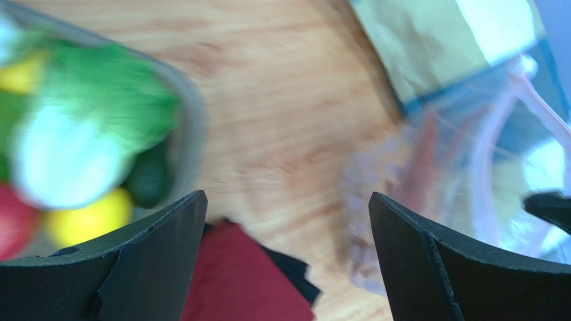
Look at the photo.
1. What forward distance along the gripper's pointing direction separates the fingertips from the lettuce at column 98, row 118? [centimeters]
12.2 cm
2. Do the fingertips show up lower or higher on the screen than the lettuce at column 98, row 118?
Lower
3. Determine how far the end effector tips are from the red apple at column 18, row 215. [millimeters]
253 mm
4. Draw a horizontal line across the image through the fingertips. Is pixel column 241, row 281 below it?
Yes
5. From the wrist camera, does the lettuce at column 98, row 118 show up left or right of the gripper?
Left
